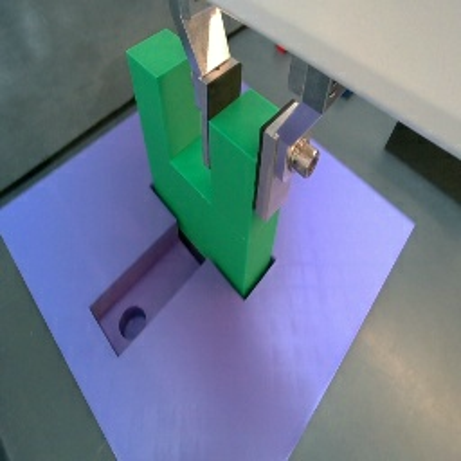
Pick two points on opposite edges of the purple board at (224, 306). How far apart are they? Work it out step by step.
Actual size: about 24.5 cm
Endpoints: (20, 196), (337, 367)
Size in the image = sqrt((337 - 20)^2 + (367 - 196)^2) = 360 px
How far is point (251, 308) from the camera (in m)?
0.186
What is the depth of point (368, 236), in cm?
21.3
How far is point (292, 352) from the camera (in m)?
0.175
